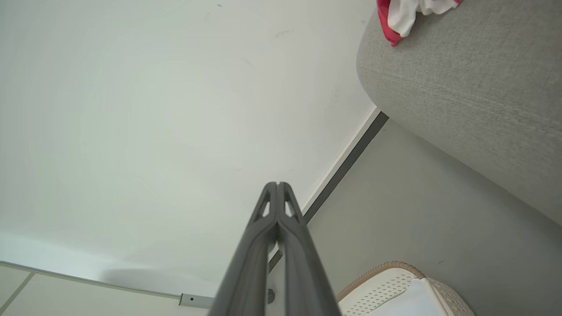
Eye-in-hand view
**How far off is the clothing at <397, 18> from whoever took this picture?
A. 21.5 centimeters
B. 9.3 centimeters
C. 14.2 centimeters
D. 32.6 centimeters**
A. 21.5 centimeters

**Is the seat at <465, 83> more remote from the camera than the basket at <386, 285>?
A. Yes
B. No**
B. No

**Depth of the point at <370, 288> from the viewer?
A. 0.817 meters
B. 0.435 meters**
B. 0.435 meters

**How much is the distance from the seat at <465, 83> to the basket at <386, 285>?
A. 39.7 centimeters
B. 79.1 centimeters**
A. 39.7 centimeters

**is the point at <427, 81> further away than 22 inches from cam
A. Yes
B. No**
B. No

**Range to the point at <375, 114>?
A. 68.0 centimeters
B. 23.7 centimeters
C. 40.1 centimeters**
A. 68.0 centimeters

